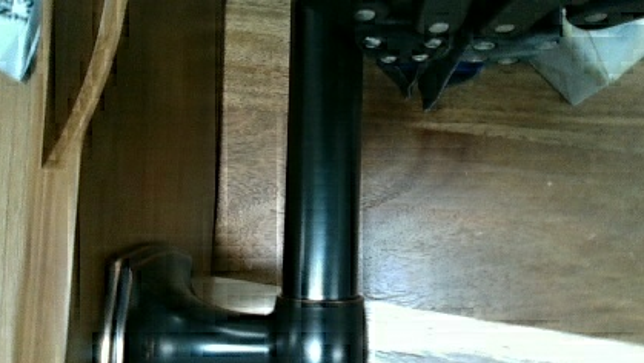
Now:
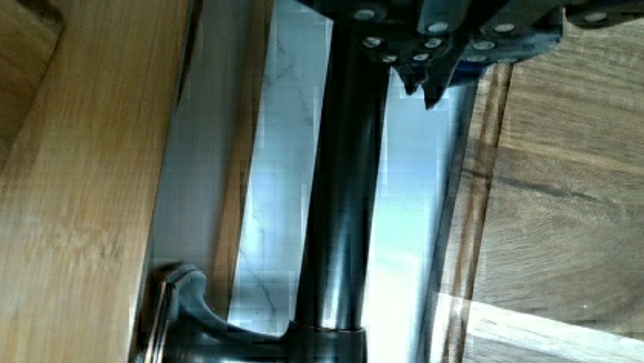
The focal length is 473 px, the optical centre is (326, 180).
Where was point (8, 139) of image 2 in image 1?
out of view
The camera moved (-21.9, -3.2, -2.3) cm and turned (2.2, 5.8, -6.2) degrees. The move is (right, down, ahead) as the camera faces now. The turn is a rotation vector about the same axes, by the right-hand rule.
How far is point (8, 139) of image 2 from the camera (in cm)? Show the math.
In image 1: out of view, so can't triangulate
Depth ≈ 9.8 cm
